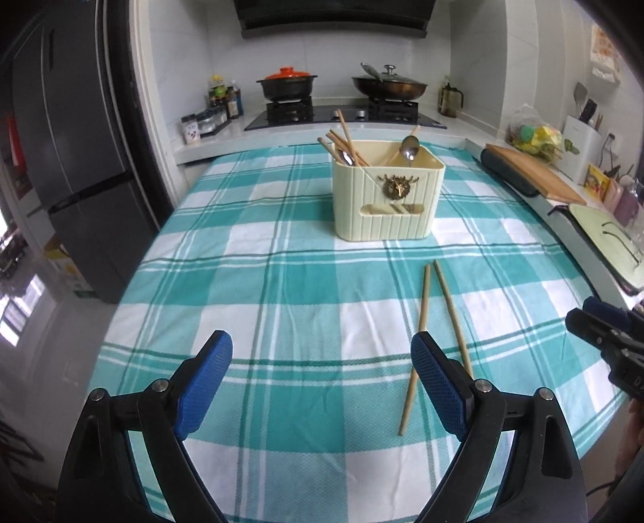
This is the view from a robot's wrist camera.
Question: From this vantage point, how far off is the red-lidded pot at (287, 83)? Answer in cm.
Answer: 74.5

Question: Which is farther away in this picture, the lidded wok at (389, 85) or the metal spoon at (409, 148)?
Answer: lidded wok

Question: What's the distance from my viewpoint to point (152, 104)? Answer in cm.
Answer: 51.1

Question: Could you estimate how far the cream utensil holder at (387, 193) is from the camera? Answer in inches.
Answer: 12.5

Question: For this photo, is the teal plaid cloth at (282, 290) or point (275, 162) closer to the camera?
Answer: teal plaid cloth at (282, 290)

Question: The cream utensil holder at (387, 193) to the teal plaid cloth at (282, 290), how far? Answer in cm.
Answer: 19.1

